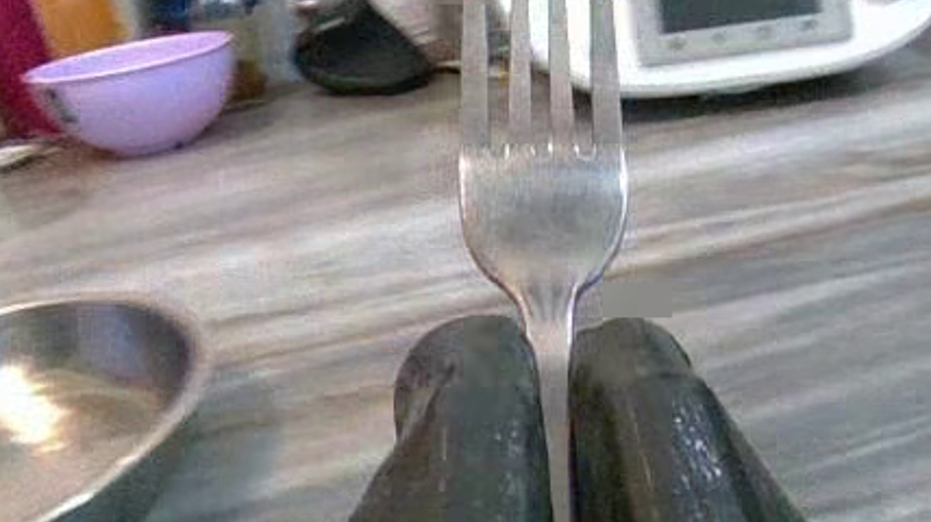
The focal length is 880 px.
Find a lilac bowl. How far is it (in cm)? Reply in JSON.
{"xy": [142, 96], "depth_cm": 57.8}
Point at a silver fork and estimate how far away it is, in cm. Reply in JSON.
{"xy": [544, 201], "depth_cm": 12.3}
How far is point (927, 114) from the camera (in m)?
0.44
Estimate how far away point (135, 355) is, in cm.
27.7
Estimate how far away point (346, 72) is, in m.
0.66
